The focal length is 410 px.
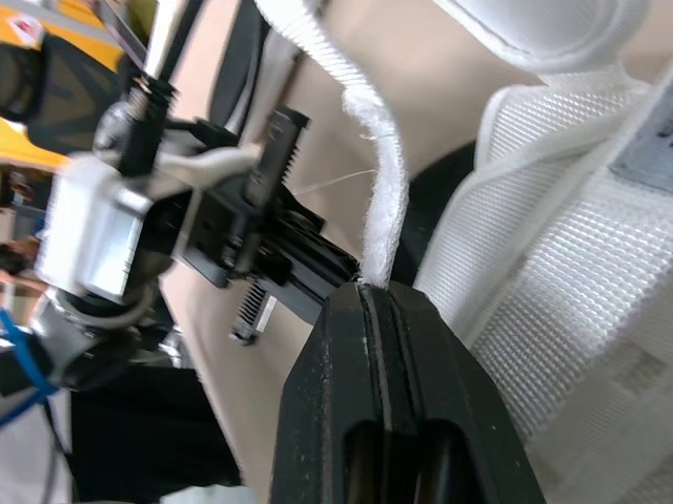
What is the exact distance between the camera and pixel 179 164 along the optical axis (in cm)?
17.0

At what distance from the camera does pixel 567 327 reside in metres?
0.076

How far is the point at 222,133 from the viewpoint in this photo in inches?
8.05

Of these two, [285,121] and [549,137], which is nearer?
[549,137]

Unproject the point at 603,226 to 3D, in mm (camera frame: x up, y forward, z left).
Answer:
(5, 75, -48)

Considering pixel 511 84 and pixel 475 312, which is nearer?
pixel 475 312

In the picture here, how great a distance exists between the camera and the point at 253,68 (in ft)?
0.914

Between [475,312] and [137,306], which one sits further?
[137,306]

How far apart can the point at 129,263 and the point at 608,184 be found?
132mm

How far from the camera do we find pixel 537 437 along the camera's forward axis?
0.078 m

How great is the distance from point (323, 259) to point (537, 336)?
10.4 centimetres

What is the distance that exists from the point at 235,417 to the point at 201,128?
8.14 inches

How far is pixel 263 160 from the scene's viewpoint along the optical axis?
16.6 cm

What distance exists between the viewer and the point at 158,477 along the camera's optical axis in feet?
2.728

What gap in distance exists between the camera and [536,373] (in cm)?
7.9

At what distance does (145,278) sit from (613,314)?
14.5cm

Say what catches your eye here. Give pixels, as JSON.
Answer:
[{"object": "white strap", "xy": [381, 200]}]

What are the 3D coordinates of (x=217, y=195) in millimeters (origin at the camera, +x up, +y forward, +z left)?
(24, 170, 51)
